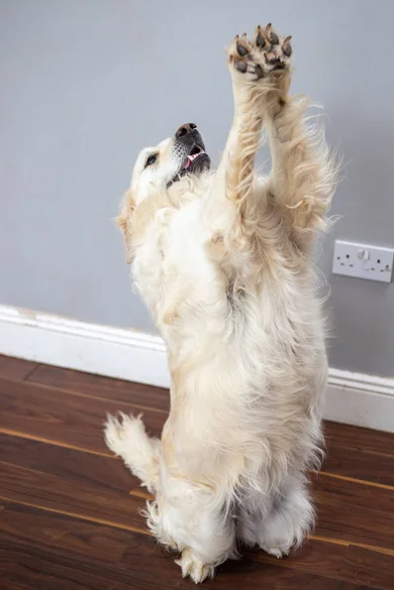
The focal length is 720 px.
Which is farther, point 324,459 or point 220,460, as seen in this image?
point 324,459

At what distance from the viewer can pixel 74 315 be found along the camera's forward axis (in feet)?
7.92

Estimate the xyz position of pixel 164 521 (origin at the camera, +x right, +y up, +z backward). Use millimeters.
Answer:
(-81, -563, -1777)

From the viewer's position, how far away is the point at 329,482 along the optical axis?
6.60 ft

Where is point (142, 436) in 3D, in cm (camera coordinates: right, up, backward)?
(-16, -41, -206)

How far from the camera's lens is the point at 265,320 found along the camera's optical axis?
4.81 ft

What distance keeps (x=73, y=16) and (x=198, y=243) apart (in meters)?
0.89

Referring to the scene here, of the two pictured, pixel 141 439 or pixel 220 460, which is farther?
pixel 141 439

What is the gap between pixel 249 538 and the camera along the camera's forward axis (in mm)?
1790

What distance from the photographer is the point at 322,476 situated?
6.66 ft

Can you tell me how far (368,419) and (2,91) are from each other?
4.83 feet

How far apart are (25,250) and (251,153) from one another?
4.08 ft

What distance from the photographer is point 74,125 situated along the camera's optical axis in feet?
6.84

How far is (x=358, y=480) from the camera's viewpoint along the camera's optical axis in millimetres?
2013

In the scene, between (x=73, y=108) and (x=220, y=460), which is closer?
(x=220, y=460)

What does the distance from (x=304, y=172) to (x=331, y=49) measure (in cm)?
52

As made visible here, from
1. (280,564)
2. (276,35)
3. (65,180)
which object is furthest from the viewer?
(65,180)

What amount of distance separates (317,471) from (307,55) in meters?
1.13

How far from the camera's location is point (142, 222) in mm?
1583

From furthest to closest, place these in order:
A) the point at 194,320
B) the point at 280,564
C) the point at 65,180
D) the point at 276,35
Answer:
the point at 65,180 → the point at 280,564 → the point at 194,320 → the point at 276,35

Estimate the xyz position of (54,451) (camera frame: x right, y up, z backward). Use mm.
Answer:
(-425, -466, -2132)

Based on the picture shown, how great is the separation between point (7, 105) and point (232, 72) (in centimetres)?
107

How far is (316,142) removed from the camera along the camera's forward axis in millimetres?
1424
